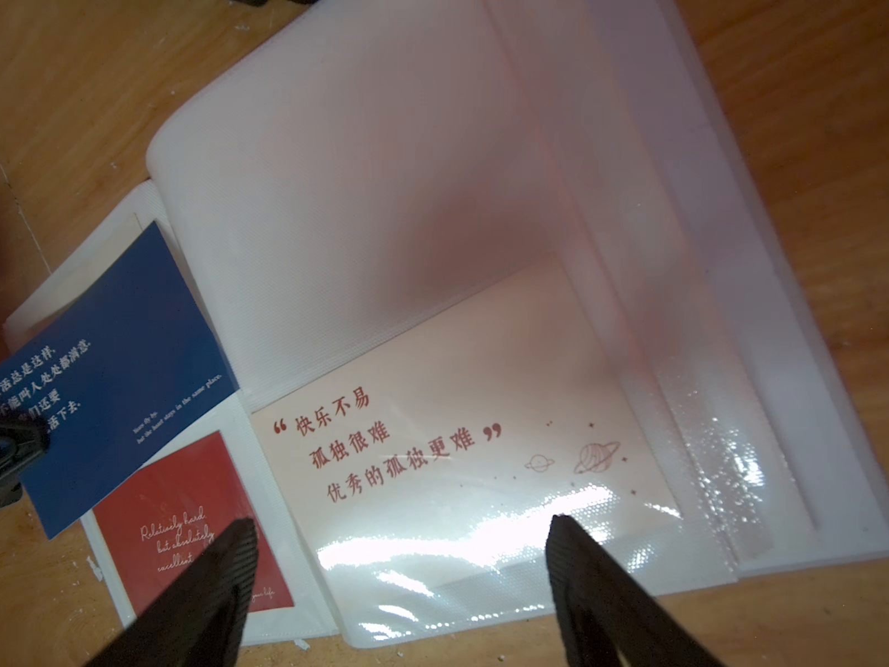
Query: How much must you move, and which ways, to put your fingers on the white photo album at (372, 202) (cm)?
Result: 1.5 to the left, 6.2 up and 9.6 forward
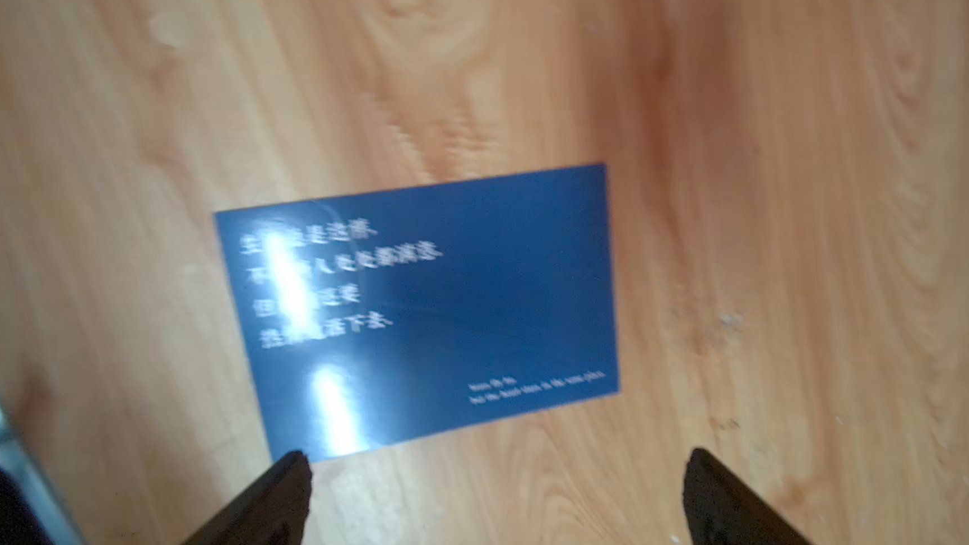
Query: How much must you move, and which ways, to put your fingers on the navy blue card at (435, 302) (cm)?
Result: 2.3 to the left, 0.8 up and 5.9 forward
